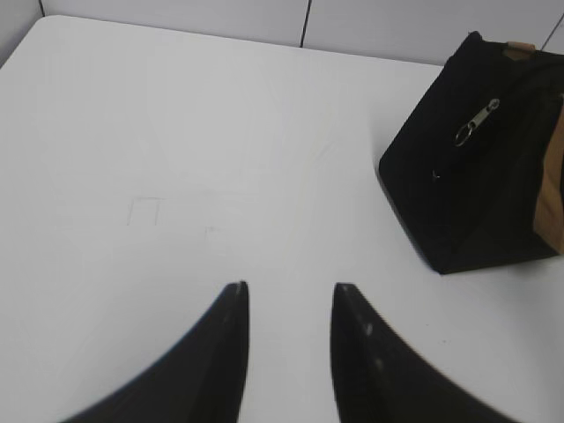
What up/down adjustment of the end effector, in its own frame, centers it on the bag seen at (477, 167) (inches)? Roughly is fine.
1 inch down
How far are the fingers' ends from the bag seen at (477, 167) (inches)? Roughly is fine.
approximately 11 inches
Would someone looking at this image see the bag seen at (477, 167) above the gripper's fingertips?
yes
